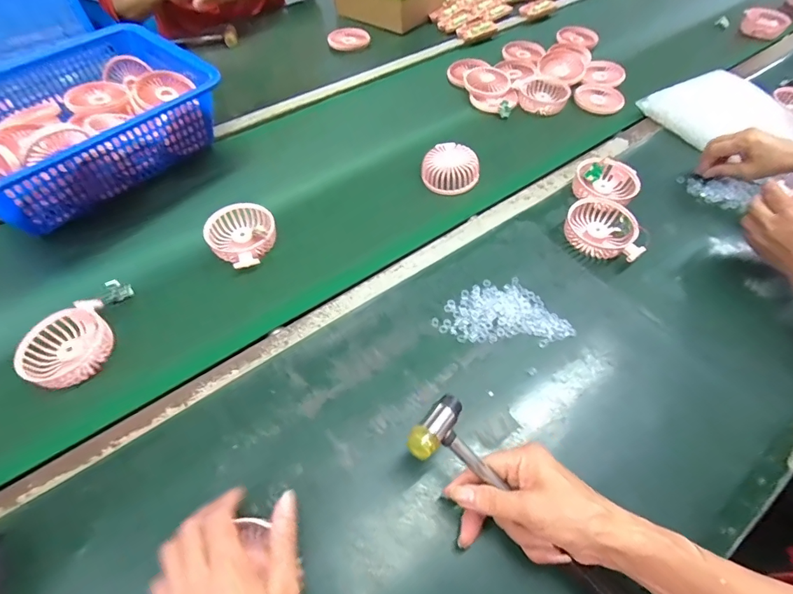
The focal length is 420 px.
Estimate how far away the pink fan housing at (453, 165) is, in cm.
65.2
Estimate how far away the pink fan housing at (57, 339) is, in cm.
47.1
